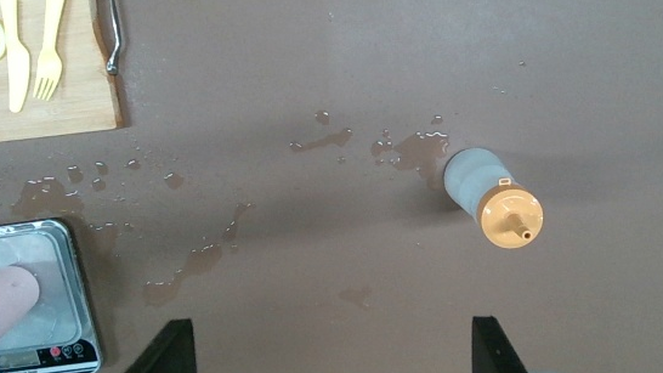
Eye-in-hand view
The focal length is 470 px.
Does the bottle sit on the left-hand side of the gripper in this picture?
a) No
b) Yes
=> a
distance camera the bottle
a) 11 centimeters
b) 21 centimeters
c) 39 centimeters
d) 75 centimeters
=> c
